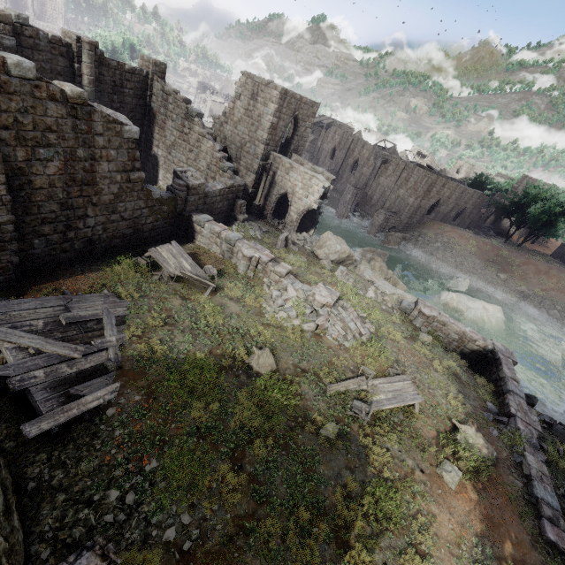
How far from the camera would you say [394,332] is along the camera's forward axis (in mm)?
15020

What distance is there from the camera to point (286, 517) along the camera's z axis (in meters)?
6.92

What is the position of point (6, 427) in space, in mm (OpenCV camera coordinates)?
(-6647, 3490, 6822)

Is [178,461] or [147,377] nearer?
[178,461]

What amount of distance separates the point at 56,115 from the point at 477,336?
22.1 metres

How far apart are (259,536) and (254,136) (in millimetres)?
24592

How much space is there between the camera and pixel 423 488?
8542 mm

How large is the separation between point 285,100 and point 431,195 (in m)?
30.4

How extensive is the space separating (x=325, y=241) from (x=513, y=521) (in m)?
16.3

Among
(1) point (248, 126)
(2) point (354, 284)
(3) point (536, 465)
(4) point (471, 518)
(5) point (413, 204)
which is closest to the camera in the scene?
(4) point (471, 518)

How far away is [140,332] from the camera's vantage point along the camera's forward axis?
405 inches

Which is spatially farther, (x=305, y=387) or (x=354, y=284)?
(x=354, y=284)

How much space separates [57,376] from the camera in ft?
24.8

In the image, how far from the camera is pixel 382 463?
8.83 meters

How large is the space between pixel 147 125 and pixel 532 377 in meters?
37.2

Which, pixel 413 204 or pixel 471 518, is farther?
pixel 413 204

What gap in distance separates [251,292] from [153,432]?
797 centimetres

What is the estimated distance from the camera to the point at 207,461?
748 cm

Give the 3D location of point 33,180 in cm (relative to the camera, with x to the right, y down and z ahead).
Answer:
(-846, -346, 962)

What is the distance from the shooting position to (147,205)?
1431cm

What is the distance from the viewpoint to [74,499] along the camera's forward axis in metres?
6.11

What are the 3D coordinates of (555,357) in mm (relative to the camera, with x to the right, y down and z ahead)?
(26250, 7208, 27141)

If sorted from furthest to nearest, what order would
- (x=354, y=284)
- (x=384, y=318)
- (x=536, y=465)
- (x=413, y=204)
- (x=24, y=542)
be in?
1. (x=413, y=204)
2. (x=354, y=284)
3. (x=384, y=318)
4. (x=536, y=465)
5. (x=24, y=542)
